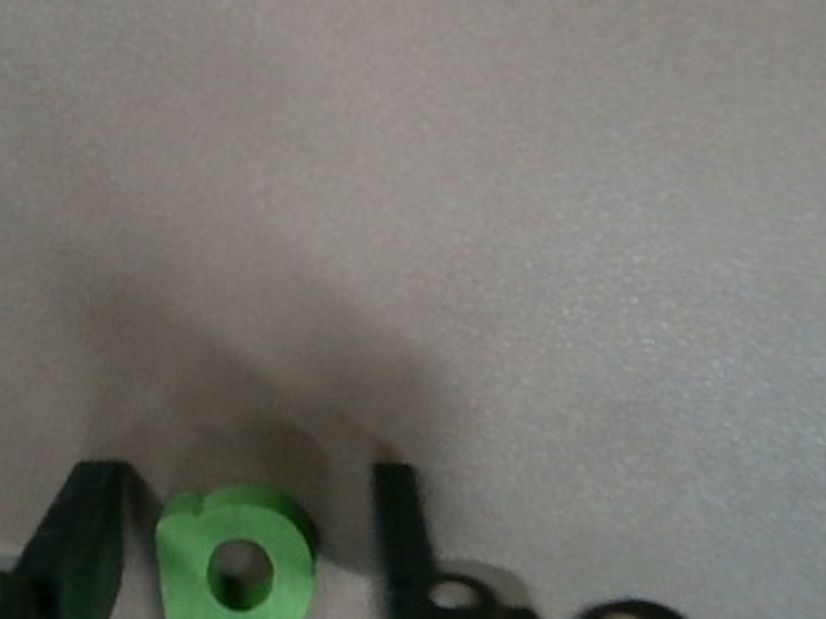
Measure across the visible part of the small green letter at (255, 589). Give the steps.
True size ~ 2.3 cm
Endpoints: (166, 602), (311, 582)
Apparent size = sqrt((311 - 166)**2 + (602 - 582)**2) = 146 px
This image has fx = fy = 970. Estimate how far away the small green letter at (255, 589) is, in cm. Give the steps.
Distance from the camera = focal length * true size / apparent size = 970 * 2.3 / 146 = 15.3 cm
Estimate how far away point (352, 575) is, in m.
0.157
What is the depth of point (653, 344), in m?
0.153
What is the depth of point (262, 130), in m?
0.149
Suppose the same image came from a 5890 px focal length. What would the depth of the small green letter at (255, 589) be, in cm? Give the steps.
Distance from the camera = focal length * true size / apparent size = 5890 * 2.3 / 146 = 92.8 cm
